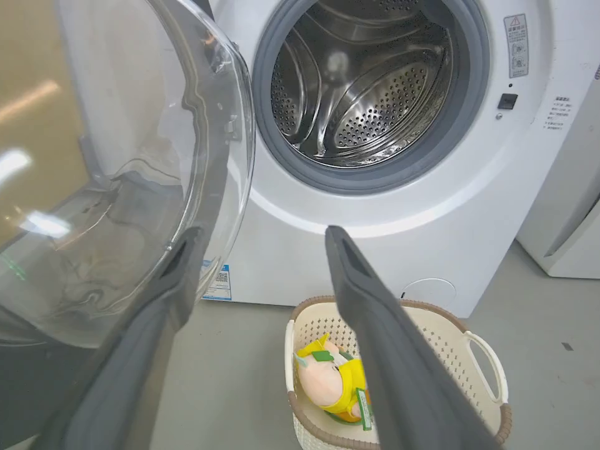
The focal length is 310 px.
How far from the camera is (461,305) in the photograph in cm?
67.5

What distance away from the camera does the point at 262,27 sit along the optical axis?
1.336 ft

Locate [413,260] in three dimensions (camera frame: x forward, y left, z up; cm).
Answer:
(60.4, -21.2, -6.7)

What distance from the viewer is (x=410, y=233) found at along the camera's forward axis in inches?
22.40

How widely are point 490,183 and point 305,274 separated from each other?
359 millimetres

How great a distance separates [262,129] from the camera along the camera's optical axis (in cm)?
48.0

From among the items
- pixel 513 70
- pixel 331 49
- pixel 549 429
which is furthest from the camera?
pixel 331 49

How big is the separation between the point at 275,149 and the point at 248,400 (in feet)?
1.456

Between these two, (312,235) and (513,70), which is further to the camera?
(312,235)

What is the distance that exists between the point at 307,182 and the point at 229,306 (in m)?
0.362

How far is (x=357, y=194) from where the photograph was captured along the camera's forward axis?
1.805 ft

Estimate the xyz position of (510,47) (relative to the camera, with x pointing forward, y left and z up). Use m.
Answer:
(0.419, -0.283, 0.239)

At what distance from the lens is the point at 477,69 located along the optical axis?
0.433 m

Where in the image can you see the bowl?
(49, 155)

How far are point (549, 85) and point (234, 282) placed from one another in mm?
617

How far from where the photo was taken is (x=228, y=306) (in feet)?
2.327

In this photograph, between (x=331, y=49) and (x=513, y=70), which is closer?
(x=513, y=70)

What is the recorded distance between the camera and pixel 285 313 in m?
0.699
